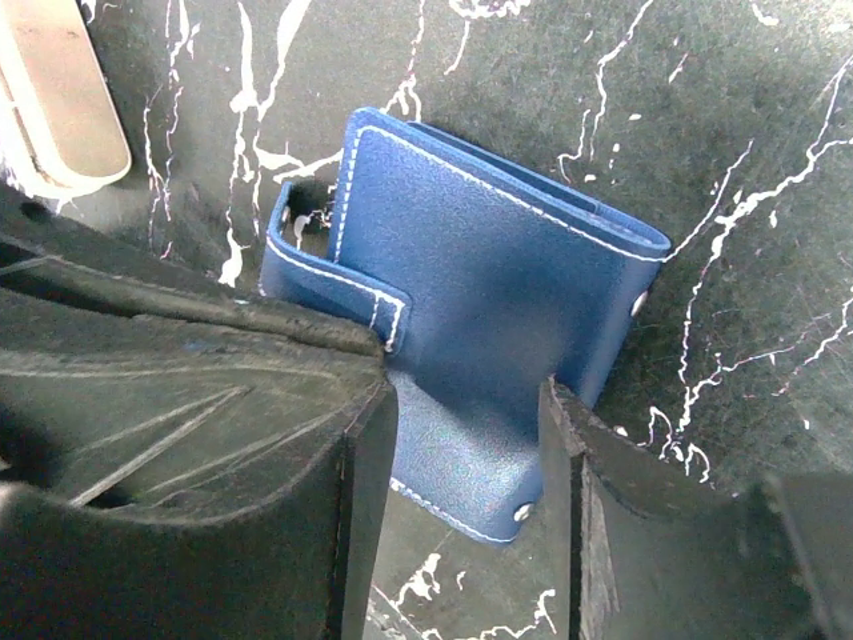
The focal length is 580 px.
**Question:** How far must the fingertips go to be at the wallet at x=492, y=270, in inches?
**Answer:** Close to 1.4 in.

